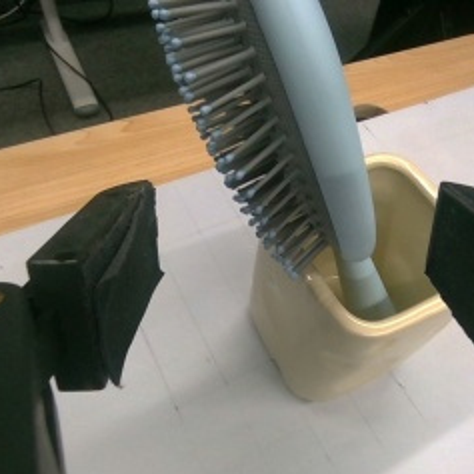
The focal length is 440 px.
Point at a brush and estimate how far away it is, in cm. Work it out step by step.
Pixel: (253, 57)
Endpoints: (224, 173), (357, 129)
Size in pixels = √((357 − 224)² + (173 − 129)²) = 140 px
Real size ≈ 4.1 cm
Distance from the camera = focal length × real size ÷ size in pixels = 440 × 4.1 ÷ 140 = 12.9 cm
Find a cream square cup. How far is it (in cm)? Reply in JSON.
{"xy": [335, 351], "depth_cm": 17.5}
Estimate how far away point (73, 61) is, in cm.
138.8
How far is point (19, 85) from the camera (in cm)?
134.8
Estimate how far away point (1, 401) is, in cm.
5.3
